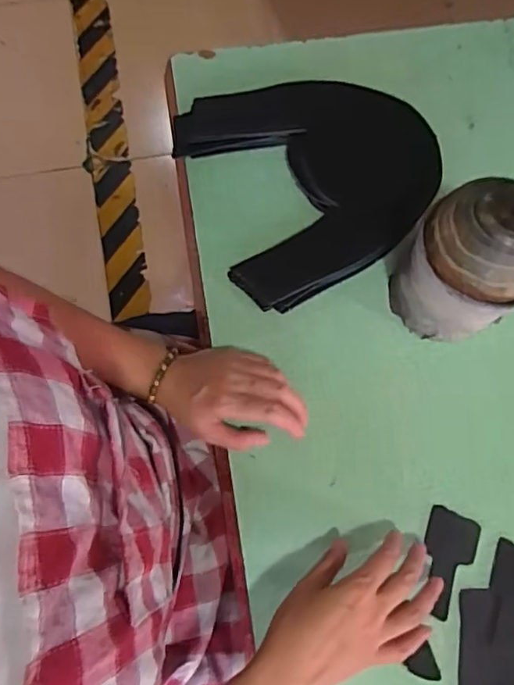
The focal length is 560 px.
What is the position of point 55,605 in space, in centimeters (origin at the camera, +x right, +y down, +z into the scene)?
(-9.4, 12.3, 26.1)

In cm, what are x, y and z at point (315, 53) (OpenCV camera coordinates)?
(6.3, -31.3, 61.7)

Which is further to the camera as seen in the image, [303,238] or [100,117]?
[100,117]

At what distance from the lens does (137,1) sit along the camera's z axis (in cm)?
162.7

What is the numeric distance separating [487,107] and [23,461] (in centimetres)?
60.2

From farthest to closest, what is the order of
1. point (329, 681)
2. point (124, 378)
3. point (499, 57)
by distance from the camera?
point (499, 57)
point (124, 378)
point (329, 681)

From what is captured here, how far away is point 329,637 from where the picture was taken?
402 millimetres

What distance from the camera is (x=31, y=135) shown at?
56.47 inches

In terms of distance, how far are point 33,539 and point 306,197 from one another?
0.437 m

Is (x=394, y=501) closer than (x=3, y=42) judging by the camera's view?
Yes

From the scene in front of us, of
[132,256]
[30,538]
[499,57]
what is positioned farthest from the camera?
[132,256]

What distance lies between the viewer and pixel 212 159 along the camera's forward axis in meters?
0.599

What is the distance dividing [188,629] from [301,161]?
46.9cm

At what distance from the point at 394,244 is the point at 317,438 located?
0.211 meters

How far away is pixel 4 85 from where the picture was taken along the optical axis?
145.0 centimetres

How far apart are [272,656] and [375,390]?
25.1cm

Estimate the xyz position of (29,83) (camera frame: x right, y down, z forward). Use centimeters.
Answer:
(-57.9, -65.9, 145.0)

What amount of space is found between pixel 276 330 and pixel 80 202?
3.247 feet

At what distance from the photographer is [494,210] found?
0.409 metres

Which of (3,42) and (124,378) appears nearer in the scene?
(124,378)

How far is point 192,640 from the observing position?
49.4 cm

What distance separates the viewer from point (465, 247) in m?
0.421

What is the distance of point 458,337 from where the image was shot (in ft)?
1.801
